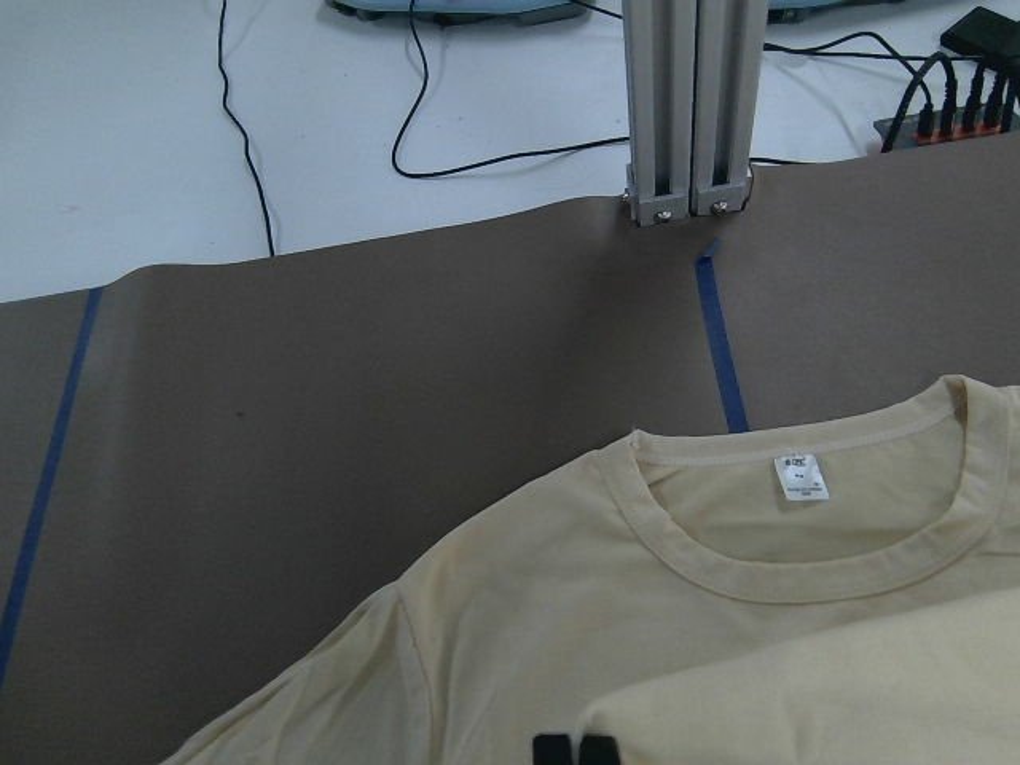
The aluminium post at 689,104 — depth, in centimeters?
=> roughly 36.8 cm
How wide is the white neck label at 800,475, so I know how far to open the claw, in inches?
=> roughly 0.8 in
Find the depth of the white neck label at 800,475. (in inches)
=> roughly 13.9 in
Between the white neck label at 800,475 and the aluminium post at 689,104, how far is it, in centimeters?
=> roughly 19.1 cm
